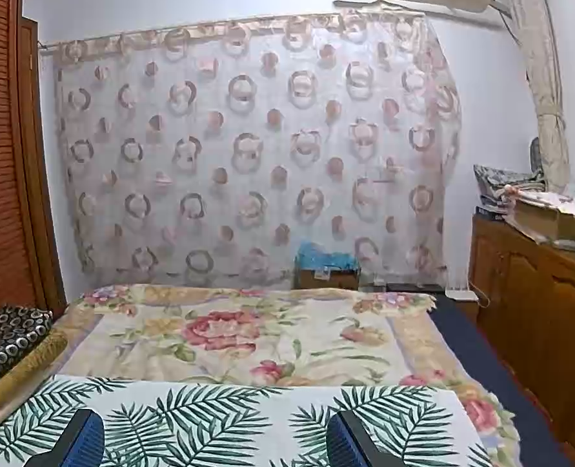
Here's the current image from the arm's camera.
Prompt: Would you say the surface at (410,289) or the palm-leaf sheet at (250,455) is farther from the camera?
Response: That's the surface at (410,289).

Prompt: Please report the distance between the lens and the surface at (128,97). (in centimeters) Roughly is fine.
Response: It's 220 centimeters away.

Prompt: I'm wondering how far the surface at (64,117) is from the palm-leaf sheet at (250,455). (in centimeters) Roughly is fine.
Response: About 249 centimeters apart.

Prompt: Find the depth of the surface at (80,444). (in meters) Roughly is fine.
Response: Close to 0.09 meters.

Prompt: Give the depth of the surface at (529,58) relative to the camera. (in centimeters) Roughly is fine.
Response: It's 181 centimeters away.

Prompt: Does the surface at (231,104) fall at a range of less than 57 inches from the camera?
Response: No

